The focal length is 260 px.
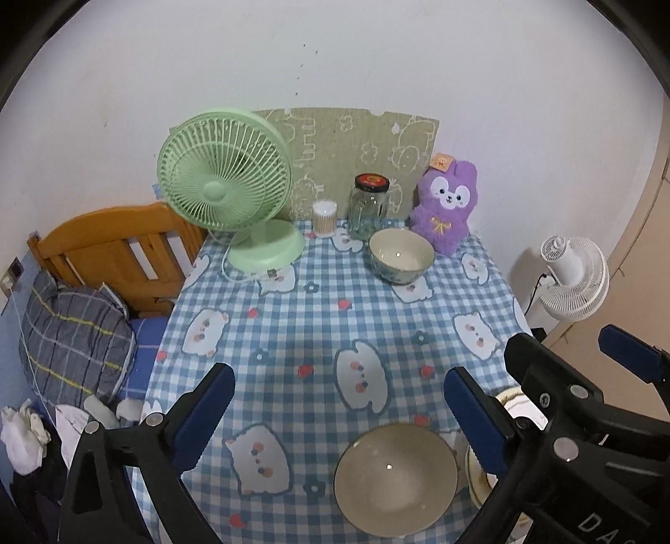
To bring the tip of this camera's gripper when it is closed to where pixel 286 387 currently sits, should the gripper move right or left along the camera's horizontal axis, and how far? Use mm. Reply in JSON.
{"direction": "left", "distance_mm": 74}

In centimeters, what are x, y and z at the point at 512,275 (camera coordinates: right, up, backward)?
(66.4, 6.5, -82.0)

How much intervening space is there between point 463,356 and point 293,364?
279 millimetres

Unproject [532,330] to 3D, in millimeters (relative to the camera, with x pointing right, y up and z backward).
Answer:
(1148, -229, -1195)

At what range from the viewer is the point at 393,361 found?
38.5 centimetres

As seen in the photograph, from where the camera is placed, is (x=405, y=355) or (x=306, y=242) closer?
(x=405, y=355)

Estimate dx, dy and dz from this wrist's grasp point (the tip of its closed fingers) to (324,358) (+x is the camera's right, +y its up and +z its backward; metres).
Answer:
(-0.020, -0.067, -0.253)

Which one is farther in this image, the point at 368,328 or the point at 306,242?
the point at 306,242

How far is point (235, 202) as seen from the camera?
33.6cm

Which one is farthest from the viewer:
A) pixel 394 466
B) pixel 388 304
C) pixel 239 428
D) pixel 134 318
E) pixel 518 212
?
pixel 134 318

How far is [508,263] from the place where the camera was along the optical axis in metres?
0.772

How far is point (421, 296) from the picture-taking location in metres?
0.473

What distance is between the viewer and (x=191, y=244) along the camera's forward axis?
23.49 inches

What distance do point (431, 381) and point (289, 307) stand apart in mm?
266

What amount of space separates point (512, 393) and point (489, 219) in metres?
0.530

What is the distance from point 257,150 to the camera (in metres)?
0.290

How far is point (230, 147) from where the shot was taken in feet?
0.889

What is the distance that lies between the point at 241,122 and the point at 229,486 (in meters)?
0.472

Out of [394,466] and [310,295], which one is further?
[310,295]

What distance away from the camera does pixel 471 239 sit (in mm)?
606

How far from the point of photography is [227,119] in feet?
0.827

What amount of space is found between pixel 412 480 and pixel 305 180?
588mm

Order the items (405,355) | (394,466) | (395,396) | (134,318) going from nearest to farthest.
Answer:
(394,466)
(395,396)
(405,355)
(134,318)

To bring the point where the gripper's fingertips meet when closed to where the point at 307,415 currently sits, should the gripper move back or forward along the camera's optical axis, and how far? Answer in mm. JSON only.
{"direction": "forward", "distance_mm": 193}

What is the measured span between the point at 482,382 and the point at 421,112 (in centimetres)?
53.6

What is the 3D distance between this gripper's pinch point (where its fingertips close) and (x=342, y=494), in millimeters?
176

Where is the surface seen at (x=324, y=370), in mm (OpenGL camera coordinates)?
(-21, -117, -370)
